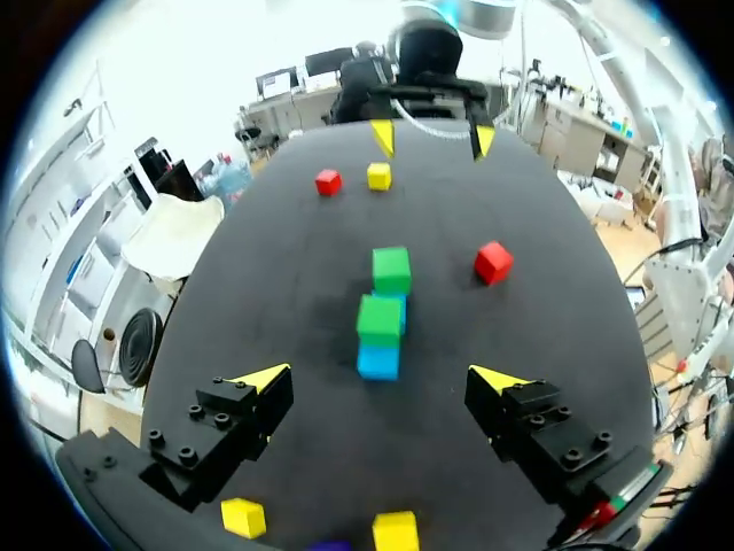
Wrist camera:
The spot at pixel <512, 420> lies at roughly 6 centimeters from the camera.
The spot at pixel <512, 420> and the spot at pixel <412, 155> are 49 centimeters apart.
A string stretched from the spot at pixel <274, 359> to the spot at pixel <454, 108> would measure 287 centimeters.
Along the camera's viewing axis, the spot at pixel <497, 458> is 15 centimeters out.
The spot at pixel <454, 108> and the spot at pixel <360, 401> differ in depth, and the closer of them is the spot at pixel <360, 401>.
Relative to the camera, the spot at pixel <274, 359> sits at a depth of 22 centimeters.
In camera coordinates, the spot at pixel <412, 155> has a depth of 44 centimeters.
